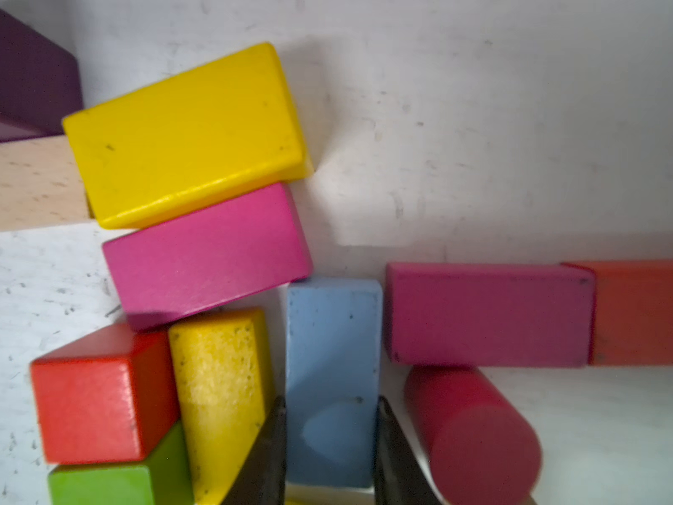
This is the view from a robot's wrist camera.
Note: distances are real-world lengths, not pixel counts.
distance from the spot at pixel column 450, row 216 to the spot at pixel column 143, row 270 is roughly 102 millimetres
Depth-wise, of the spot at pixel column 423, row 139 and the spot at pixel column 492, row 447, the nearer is the spot at pixel column 492, row 447.
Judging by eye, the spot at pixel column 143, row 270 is 86 millimetres from the camera.
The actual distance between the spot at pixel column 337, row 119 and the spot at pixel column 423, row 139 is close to 30 millimetres.
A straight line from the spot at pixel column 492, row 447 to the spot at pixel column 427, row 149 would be 84 millimetres long.
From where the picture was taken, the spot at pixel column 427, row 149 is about 98 millimetres away.
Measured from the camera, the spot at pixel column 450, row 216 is 100 millimetres away.
